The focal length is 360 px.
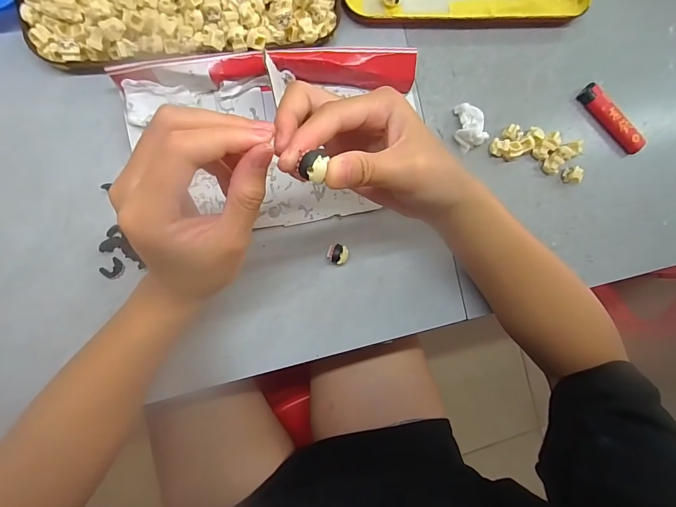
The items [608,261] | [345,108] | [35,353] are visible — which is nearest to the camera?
[345,108]

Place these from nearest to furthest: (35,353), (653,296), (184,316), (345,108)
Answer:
(345,108) < (184,316) < (35,353) < (653,296)

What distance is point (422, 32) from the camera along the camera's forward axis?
32.6 centimetres

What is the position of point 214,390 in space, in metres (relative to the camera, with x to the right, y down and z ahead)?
(-0.157, 0.174, 0.460)

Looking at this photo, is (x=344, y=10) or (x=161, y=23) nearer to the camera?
(x=161, y=23)

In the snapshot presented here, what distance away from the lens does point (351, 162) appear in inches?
7.35

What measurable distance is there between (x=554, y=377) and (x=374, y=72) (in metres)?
0.307

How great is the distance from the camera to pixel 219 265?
0.199m

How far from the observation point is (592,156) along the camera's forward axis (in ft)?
1.135

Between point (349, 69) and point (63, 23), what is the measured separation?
214 millimetres

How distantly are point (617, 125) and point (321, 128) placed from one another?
321mm

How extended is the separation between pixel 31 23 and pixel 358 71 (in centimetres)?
24.5

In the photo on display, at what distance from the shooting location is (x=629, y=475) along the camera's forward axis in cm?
23.0

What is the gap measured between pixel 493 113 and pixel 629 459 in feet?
0.942

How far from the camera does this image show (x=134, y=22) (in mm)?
267

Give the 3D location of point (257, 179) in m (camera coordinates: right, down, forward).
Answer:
(-0.040, -0.037, 0.180)

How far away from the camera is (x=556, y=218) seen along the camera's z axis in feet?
1.128

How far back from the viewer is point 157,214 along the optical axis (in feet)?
0.548

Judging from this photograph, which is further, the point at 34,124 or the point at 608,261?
the point at 608,261

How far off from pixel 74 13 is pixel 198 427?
0.426 metres

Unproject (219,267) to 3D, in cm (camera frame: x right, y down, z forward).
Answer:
(-6.6, 0.8, 20.0)

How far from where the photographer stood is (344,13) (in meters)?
0.312

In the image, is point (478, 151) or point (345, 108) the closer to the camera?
point (345, 108)
